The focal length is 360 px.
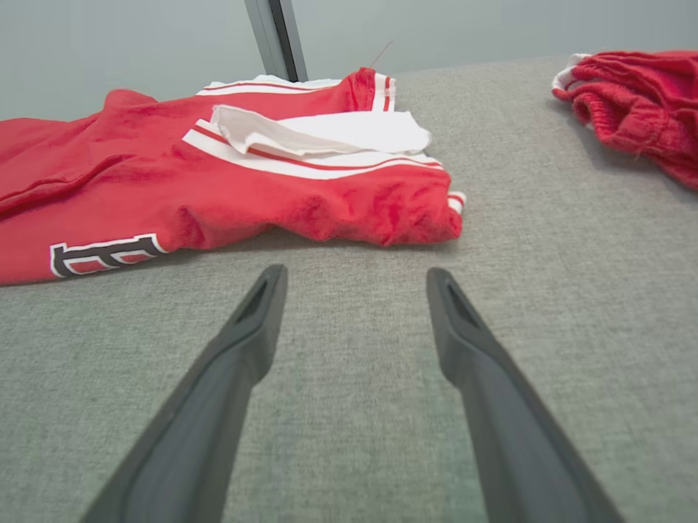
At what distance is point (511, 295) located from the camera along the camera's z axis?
13.6 cm

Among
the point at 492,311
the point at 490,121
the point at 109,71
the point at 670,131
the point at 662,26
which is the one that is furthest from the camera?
the point at 109,71

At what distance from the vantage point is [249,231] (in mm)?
166

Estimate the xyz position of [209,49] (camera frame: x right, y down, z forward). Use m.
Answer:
(-0.237, -0.359, 0.598)

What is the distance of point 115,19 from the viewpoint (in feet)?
1.850

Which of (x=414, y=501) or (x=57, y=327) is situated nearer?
(x=414, y=501)

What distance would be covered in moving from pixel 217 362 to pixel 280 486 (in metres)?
0.059

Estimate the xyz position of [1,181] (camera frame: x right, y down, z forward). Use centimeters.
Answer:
(-23.5, -5.4, 23.7)

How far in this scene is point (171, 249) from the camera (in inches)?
6.61

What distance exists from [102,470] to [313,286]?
3.78 inches

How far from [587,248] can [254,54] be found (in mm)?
632

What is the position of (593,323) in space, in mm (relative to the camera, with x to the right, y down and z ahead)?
(88, 22, 124)

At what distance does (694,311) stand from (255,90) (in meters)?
0.317

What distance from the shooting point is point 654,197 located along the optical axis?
16.1 centimetres

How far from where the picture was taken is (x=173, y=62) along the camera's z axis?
0.610 m

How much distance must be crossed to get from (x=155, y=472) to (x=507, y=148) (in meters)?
0.216

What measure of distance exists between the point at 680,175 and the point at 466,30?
1.708ft

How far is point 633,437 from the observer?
101 millimetres

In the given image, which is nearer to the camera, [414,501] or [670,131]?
[414,501]

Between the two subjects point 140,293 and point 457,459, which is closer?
point 457,459

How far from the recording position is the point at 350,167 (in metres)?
0.180

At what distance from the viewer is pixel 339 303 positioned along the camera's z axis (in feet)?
0.476

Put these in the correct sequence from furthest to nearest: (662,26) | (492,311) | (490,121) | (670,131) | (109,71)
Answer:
(109,71) → (662,26) → (490,121) → (670,131) → (492,311)
